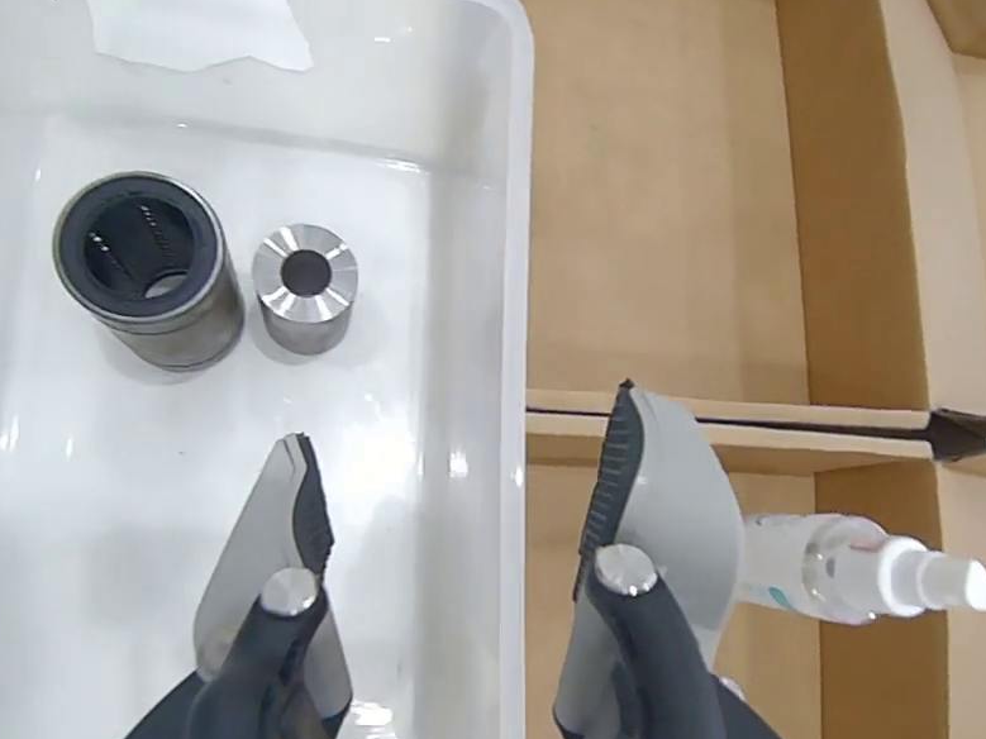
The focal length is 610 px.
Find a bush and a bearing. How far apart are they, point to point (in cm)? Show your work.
Bush: pixel (308, 285), depth ≈ 22.8 cm
Bearing: pixel (141, 271), depth ≈ 23.5 cm
Gap in the image plane ≈ 6.8 cm
Depth gap = 23.5 - 22.8 = 0.7 cm
Distance = √(gap in the image plane² + depth gap²) = √(6.8² + 0.7²) = 6.8 cm
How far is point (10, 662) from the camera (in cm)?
22.9
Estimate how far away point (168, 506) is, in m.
0.249
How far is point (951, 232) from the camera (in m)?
0.331
